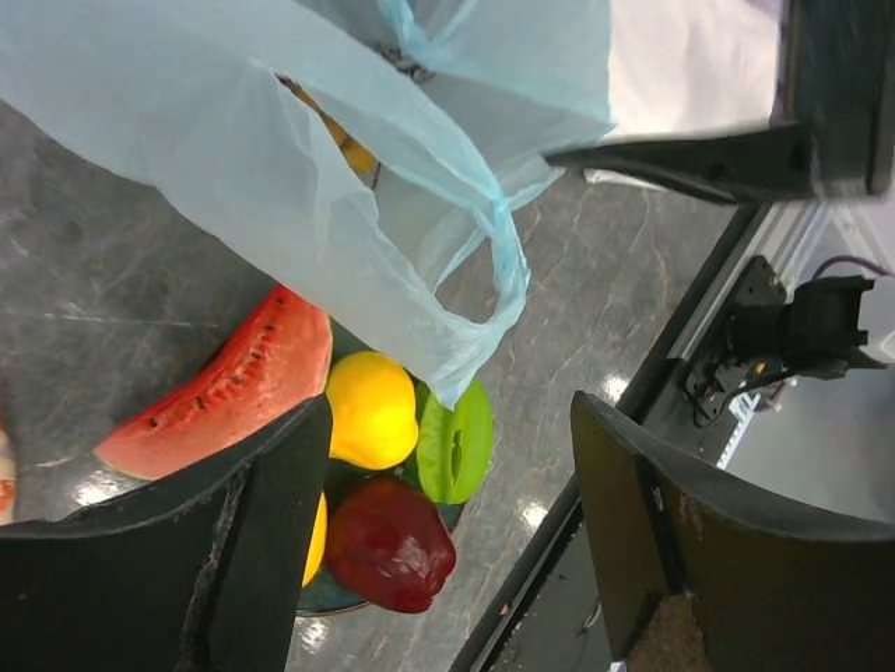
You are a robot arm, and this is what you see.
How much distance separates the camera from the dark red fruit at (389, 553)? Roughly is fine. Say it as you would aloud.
Thirty-three centimetres
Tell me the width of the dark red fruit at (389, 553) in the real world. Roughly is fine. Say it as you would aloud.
Eight centimetres
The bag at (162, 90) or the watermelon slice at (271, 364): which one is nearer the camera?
The bag
